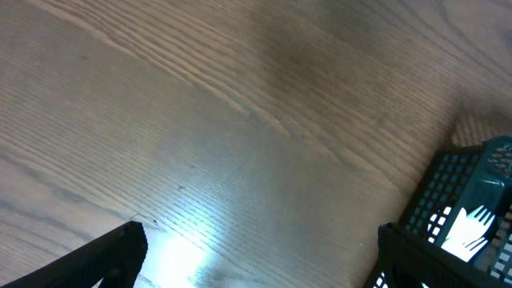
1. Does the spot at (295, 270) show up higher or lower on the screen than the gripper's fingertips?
Lower.
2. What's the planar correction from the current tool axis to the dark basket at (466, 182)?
Right 8.3 inches; down 3.0 inches.
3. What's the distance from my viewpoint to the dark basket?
Around 10.3 inches.
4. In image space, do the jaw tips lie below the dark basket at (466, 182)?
Yes.
